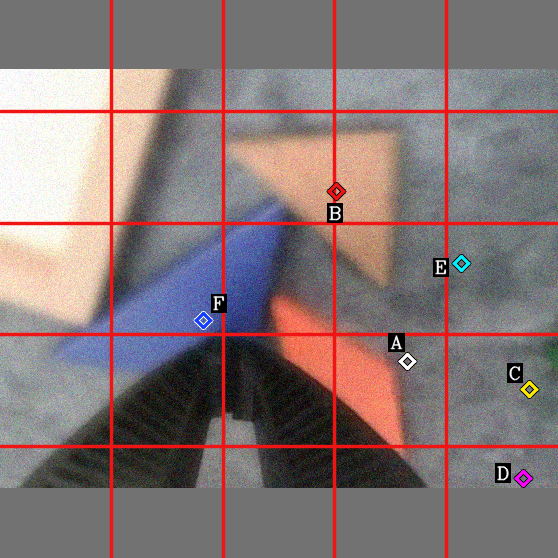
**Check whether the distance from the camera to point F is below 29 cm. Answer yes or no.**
yes

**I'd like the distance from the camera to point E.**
approx. 12 cm

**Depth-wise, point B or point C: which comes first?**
point B

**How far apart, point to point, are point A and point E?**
approx. 3 cm

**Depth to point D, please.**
approx. 15 cm

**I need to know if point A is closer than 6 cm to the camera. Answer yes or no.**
no

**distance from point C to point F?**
approx. 9 cm

